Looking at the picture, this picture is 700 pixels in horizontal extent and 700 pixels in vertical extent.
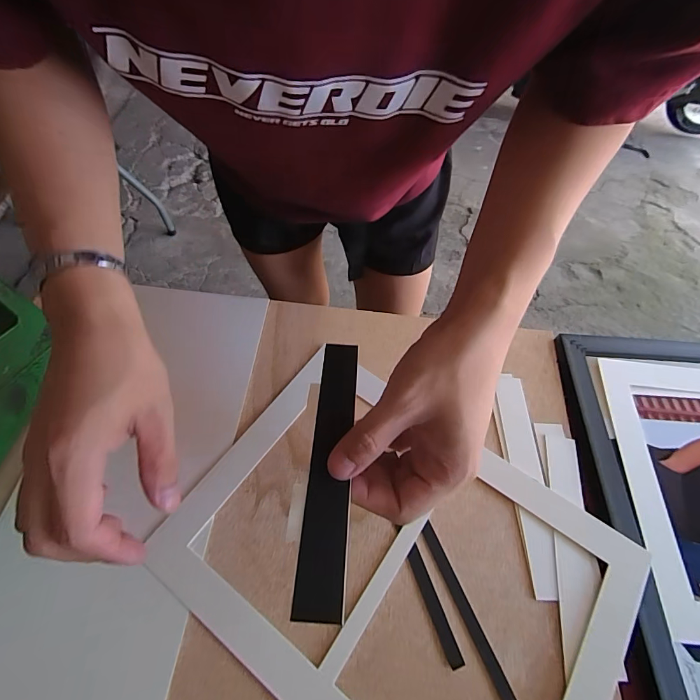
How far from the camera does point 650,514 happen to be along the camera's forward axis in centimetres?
31.4

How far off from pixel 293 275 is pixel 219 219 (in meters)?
1.052

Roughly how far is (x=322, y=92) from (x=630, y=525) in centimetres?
38.3

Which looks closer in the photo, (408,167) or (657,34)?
(657,34)

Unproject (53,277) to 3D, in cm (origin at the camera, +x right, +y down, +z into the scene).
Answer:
(-17.9, -4.4, 23.8)

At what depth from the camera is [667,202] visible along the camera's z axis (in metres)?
1.722

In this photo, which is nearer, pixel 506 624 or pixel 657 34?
pixel 657 34

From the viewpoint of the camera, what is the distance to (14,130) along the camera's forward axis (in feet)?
0.836

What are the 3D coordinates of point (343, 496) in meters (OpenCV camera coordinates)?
(-0.003, 0.084, 0.225)

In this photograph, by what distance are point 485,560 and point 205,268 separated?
1344 mm

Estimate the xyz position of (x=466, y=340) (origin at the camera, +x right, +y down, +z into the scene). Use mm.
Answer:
(63, -5, 215)

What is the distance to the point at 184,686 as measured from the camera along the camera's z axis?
24.7 centimetres

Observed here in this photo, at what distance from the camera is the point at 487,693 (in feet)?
0.830

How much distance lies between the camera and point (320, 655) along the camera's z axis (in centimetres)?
25.9

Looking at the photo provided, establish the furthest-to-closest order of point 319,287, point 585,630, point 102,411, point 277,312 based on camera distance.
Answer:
point 319,287, point 277,312, point 585,630, point 102,411

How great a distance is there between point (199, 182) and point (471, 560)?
1795 mm

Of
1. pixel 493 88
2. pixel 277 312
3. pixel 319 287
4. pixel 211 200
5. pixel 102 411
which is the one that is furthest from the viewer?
pixel 211 200

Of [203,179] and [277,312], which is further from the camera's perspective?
[203,179]

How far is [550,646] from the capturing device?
26.7 centimetres

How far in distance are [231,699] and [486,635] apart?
17.0 centimetres

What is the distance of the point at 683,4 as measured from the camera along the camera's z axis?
0.663 feet

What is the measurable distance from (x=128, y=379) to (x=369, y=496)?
15.3 cm

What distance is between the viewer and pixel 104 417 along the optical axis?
210 mm
